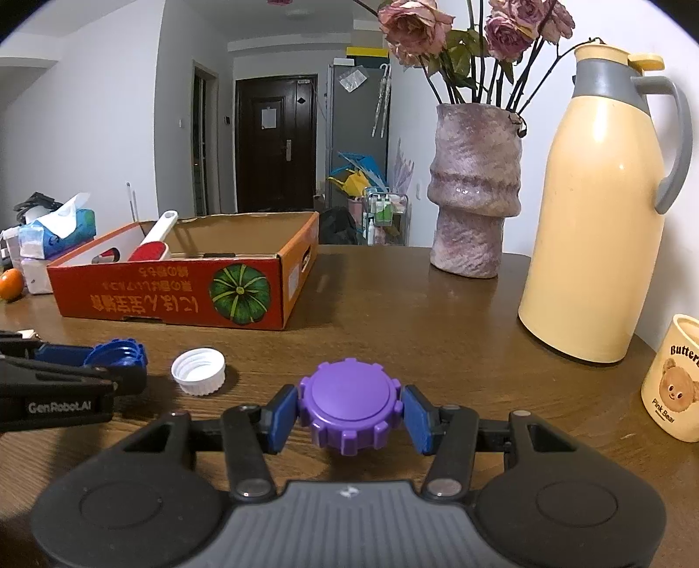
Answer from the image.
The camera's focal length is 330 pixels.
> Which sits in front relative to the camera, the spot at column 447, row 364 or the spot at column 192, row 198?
the spot at column 447, row 364
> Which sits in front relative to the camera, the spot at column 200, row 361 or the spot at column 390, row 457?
the spot at column 390, row 457
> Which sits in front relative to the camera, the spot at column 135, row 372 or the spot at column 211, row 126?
the spot at column 135, row 372
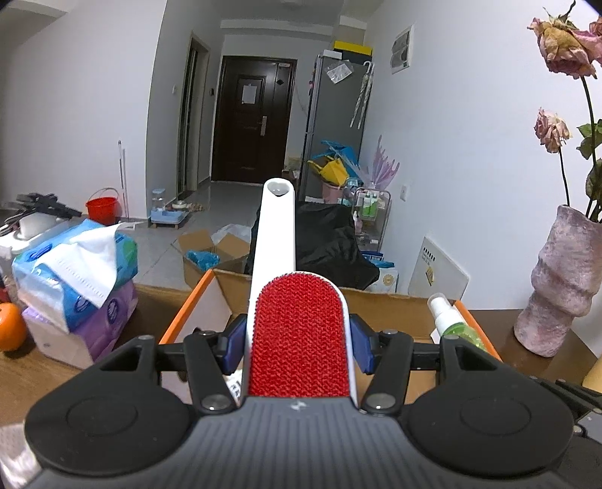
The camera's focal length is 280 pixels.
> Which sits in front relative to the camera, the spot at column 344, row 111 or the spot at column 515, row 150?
the spot at column 515, row 150
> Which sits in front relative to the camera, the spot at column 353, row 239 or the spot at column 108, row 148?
the spot at column 353, row 239
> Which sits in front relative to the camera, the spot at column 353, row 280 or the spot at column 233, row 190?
the spot at column 353, row 280
